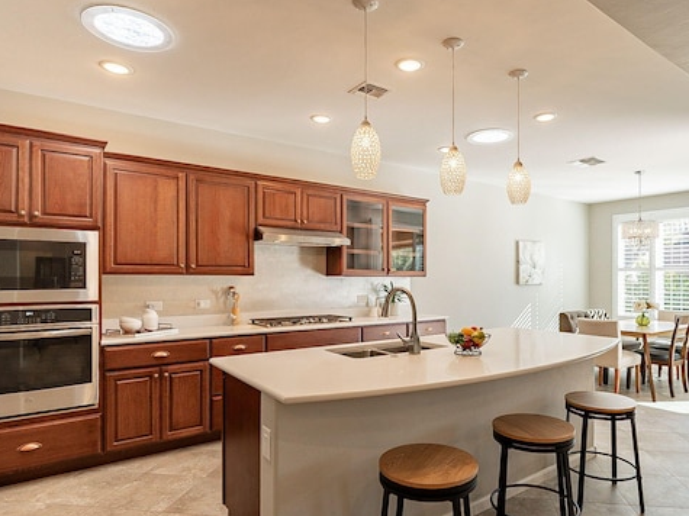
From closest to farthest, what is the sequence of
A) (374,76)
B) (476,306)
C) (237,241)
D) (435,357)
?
(435,357) < (374,76) < (237,241) < (476,306)

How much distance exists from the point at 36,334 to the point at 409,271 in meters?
3.50

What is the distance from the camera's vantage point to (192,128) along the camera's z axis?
441cm

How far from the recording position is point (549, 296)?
7.50m

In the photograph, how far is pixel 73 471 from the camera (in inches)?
133

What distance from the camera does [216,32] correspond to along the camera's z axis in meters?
2.72

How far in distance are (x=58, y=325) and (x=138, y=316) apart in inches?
33.6

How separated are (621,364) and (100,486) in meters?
4.90

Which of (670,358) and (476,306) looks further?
(476,306)

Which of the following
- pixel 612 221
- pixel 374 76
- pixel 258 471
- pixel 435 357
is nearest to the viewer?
pixel 258 471

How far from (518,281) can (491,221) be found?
110cm

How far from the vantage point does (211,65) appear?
3.15 meters

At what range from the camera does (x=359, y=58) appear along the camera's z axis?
9.67 ft

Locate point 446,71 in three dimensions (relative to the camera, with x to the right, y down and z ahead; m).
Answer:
(0.67, -1.22, 3.06)

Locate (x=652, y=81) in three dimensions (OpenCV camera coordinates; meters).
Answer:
(2.12, -1.21, 3.07)

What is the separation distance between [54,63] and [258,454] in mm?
2813

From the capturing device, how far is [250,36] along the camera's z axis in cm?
275

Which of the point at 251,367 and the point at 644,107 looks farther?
the point at 644,107

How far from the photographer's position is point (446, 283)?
6060 mm

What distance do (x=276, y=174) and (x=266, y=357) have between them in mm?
2680

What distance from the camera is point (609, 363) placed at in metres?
4.81

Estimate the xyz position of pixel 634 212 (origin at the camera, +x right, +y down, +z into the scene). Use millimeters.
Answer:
(4879, -768, 7445)
